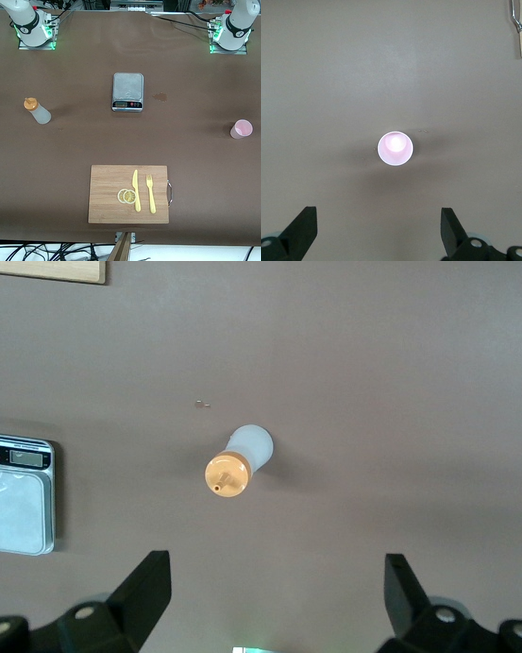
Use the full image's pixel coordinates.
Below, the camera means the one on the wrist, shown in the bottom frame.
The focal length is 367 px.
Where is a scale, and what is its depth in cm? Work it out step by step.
Location: (24, 494)
Endpoints: (27, 438), (27, 554)
Apparent span = 554 - 438 = 116 px
Physical span: about 19.8 cm
Distance = focal length * physical span / apparent span = 367 * 19.8 / 116 = 62.6 cm
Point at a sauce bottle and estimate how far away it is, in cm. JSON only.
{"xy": [239, 459], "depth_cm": 43.7}
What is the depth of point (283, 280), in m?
0.55
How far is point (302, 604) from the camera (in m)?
0.65
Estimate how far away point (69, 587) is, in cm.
66.3
